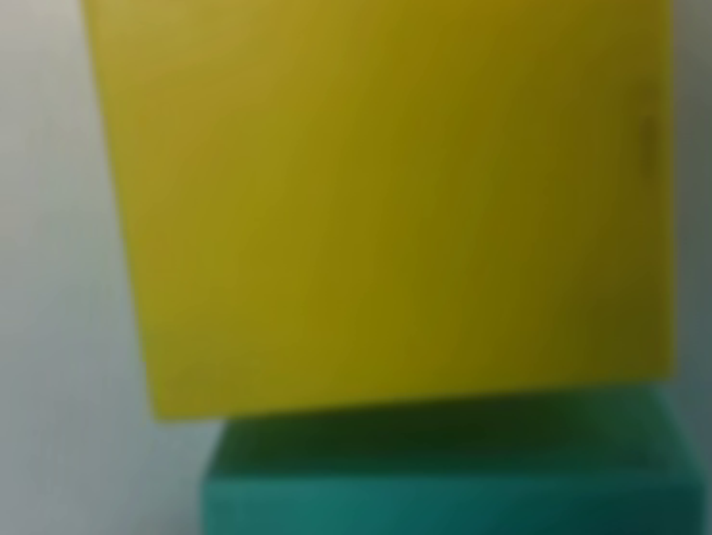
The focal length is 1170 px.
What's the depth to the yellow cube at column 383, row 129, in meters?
0.095 m
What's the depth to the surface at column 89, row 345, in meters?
0.133 m
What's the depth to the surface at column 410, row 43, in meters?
0.093 m
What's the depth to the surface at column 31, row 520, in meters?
0.138 m
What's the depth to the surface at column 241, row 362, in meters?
0.099 m
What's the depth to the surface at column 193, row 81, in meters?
0.094 m
